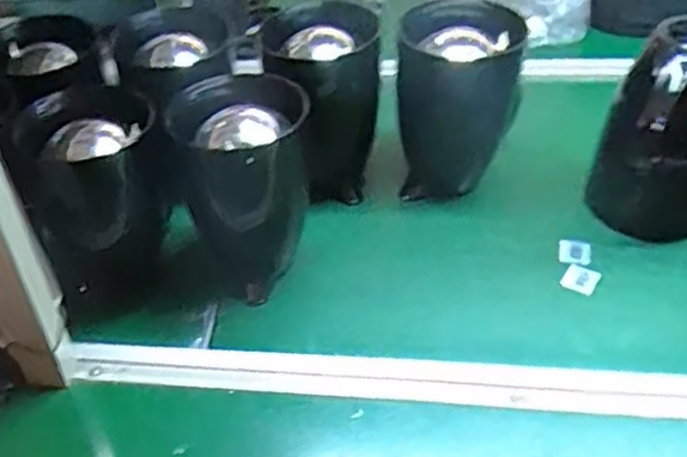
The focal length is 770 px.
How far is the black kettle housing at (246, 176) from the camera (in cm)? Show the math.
Edge pixels: (249, 75), (249, 305)
True span: about 22.9 cm
Span in the image = 305 - 75 = 230 px
Distance from the camera = focal length * true span / span in the image = 770 * 22.9 / 230 = 76.7 cm
